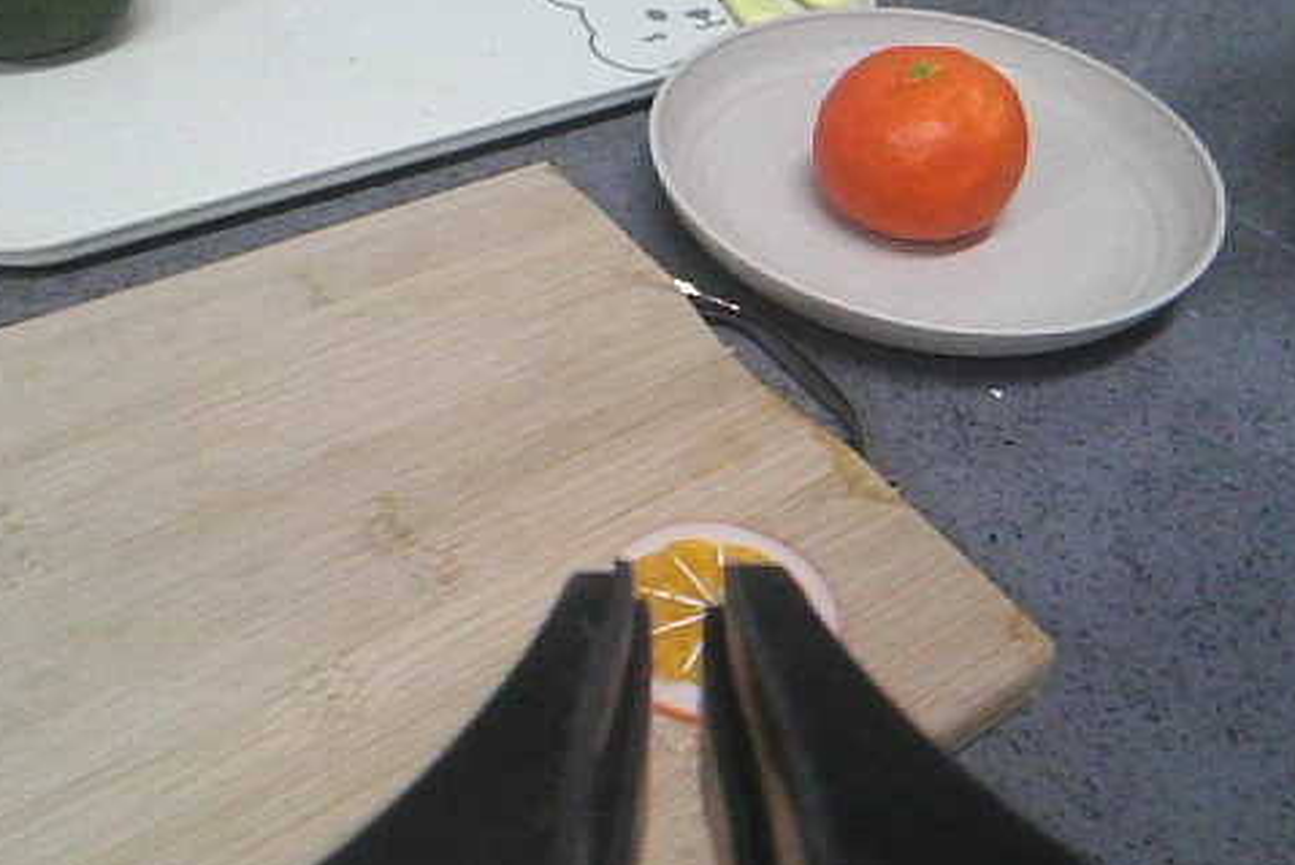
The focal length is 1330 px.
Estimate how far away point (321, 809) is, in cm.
27.8
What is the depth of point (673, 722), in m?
0.30
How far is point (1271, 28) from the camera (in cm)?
60.9
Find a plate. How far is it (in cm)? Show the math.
Position in the image: (1117, 215)
Edge pixels: (651, 125), (1219, 239)
Apparent size = √((1219 − 651)² + (239 − 125)²) = 579 px
True size ≈ 19.4 cm
Distance from the camera = focal length × true size ÷ apparent size = 1330 × 19.4 ÷ 579 = 44.6 cm
